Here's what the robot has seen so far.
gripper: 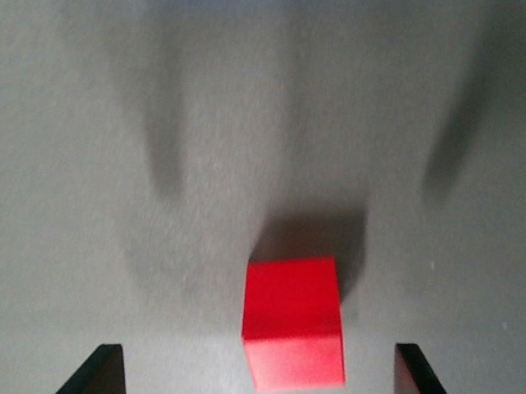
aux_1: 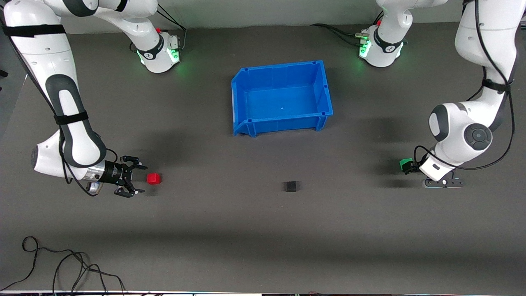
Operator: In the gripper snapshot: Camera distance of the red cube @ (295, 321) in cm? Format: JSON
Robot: {"value_cm": 16.3}
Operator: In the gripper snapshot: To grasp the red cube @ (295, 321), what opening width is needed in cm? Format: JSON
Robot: {"value_cm": 3.4}
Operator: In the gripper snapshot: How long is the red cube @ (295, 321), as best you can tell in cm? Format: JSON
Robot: {"value_cm": 4.9}
